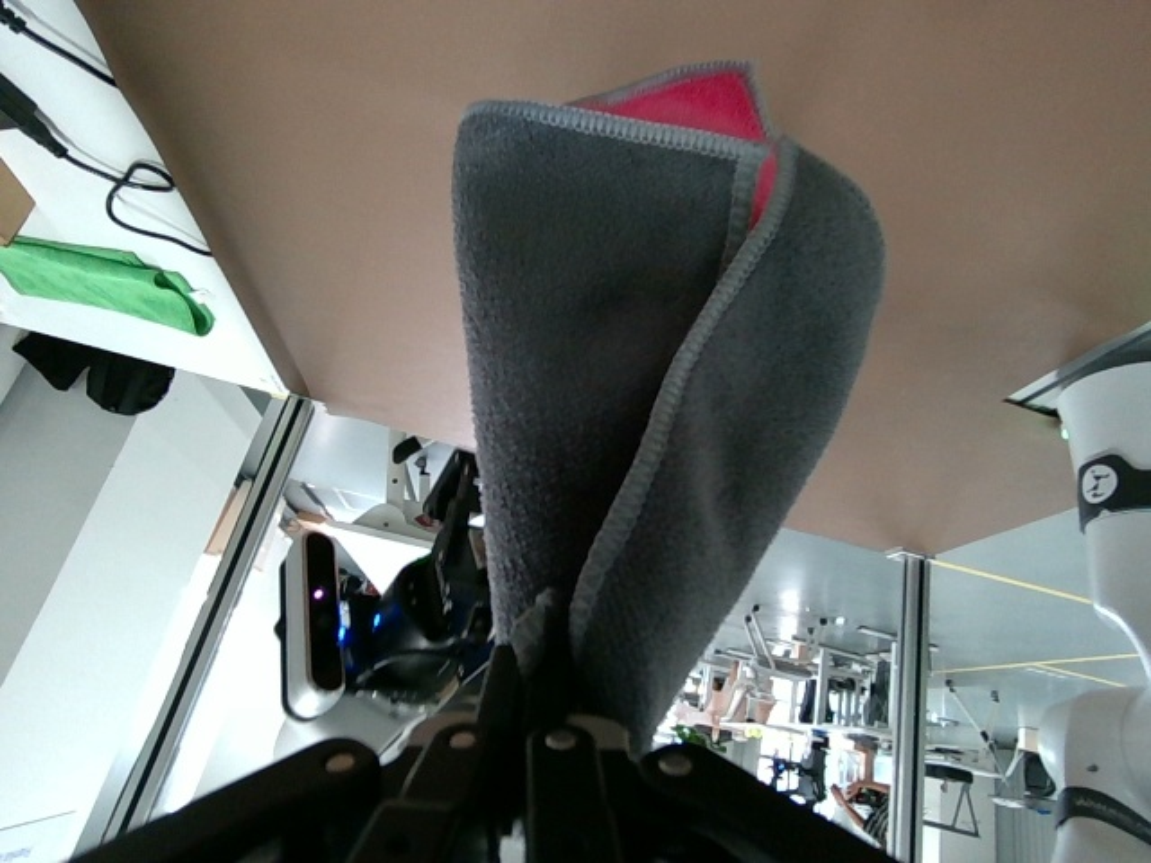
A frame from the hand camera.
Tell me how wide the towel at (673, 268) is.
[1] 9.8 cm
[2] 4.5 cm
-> 1
